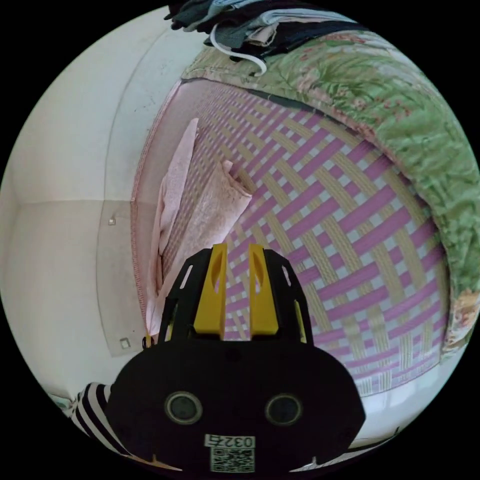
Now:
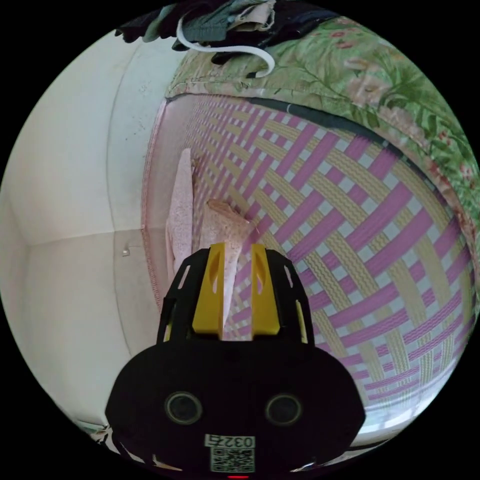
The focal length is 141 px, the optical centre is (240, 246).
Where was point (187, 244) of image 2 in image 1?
[177, 197]
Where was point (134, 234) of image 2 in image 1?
[122, 205]
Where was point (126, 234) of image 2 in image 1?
[115, 204]
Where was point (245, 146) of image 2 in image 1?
[237, 120]
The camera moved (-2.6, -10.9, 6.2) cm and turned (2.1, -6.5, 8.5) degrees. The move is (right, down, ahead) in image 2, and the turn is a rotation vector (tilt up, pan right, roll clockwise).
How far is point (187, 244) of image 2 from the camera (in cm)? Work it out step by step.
Same point in image 1: (177, 197)
Lens distortion: too large to triangulate
Estimated depth ~ 38.3 cm
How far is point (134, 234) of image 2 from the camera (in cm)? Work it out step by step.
Same point in image 1: (122, 205)
Lens distortion: too large to triangulate
Estimated depth ~ 177.6 cm
